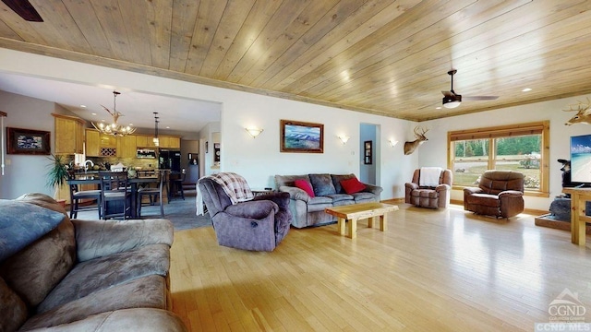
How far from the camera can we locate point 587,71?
3.48 metres

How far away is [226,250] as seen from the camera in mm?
2959

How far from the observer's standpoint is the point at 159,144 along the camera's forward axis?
8.60 m

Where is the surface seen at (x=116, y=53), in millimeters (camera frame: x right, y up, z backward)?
(-2362, 1483, -2988)

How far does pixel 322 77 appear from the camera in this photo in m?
3.78

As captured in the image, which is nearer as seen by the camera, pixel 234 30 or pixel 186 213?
pixel 234 30

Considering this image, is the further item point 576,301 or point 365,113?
point 365,113

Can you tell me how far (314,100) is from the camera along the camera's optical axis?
5.14m

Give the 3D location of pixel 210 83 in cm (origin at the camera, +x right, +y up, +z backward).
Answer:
(-149, 144, -394)

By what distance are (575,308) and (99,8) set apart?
15.6ft

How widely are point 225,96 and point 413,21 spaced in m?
3.07

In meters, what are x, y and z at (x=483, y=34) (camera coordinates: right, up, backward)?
(2.04, 1.43, -2.46)

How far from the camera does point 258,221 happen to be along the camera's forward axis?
9.05 ft

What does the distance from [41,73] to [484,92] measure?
7.14 meters

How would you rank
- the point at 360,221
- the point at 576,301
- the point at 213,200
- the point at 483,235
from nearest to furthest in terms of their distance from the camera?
the point at 576,301 < the point at 213,200 < the point at 483,235 < the point at 360,221

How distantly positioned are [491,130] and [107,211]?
28.8 ft

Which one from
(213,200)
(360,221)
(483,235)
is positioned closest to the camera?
(213,200)

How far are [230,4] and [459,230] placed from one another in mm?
4501

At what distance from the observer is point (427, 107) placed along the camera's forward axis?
578 cm

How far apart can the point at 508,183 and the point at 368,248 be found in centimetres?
400

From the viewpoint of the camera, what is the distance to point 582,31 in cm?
241

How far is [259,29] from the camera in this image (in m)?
2.41
